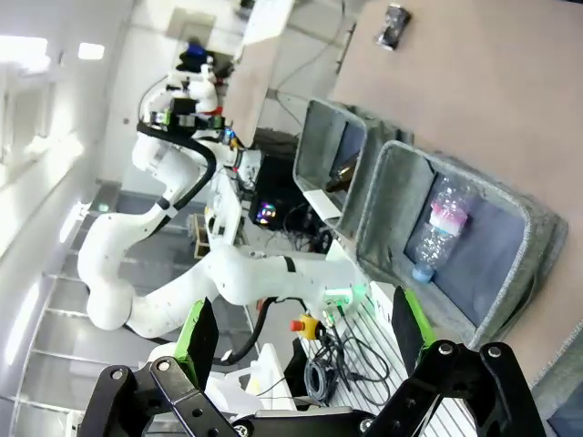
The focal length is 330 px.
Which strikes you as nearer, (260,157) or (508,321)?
(508,321)

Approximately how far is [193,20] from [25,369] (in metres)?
5.04

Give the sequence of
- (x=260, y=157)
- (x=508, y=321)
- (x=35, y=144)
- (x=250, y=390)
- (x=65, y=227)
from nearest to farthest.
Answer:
(x=508, y=321) → (x=250, y=390) → (x=260, y=157) → (x=35, y=144) → (x=65, y=227)

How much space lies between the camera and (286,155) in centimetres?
189.1

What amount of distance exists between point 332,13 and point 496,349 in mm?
2963

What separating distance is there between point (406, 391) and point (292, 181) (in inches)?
74.90

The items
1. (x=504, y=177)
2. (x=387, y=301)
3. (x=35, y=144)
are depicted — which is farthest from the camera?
(x=35, y=144)

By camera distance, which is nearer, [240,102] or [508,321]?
[508,321]

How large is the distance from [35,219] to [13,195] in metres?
0.65

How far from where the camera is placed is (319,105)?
2.488ft

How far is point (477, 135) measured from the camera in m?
0.45

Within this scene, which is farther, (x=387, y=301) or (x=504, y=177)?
(x=387, y=301)

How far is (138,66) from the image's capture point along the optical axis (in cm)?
437.7

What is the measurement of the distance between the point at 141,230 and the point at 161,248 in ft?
12.49

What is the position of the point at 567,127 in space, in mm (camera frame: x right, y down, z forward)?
(351, -125, 305)

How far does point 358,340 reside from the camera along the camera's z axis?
0.82 m

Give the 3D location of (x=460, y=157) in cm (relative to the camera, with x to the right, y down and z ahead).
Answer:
(27.2, -11.1, 48.2)

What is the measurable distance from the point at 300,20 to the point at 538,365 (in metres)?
2.80

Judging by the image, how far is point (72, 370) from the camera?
2.15 metres

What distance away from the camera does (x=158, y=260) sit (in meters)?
4.03

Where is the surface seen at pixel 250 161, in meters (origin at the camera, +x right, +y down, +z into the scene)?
(-0.228, -0.355, 1.808)

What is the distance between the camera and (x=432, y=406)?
75 millimetres

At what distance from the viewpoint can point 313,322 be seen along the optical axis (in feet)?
3.30
